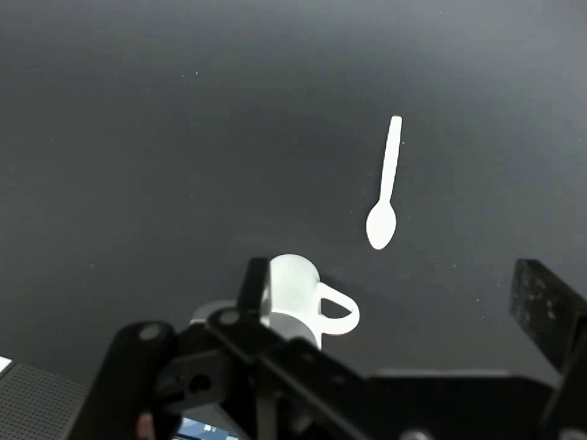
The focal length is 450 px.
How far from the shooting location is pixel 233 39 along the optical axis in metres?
0.448

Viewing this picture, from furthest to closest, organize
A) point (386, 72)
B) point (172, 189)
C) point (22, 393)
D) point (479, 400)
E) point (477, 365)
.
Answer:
1. point (22, 393)
2. point (477, 365)
3. point (172, 189)
4. point (386, 72)
5. point (479, 400)

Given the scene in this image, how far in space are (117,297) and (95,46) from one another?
11.93 inches

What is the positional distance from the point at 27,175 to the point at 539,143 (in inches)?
22.35

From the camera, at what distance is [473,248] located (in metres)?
0.508

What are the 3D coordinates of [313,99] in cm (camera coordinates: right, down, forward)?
(2.1, -12.4, 46.2)

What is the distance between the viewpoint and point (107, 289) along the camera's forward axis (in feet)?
1.916

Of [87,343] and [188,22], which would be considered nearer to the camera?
[188,22]

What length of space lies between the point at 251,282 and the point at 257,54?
0.366m

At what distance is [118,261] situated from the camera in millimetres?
567

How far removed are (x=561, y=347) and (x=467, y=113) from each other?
0.368 m

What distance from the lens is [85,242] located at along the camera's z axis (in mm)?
561

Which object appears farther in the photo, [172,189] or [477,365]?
[477,365]

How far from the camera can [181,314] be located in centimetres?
58.7

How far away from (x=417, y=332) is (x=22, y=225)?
1.658 feet

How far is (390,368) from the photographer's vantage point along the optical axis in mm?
583

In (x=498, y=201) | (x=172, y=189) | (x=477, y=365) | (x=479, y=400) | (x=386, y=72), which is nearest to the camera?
(x=479, y=400)

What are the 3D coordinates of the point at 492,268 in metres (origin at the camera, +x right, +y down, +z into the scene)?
(0.233, 0.057, 0.516)

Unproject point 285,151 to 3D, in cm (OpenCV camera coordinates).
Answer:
(-0.8, -7.5, 48.7)

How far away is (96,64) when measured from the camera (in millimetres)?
474

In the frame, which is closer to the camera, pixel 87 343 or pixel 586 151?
pixel 586 151

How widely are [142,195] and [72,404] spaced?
71.5 centimetres

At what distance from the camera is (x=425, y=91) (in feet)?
1.465
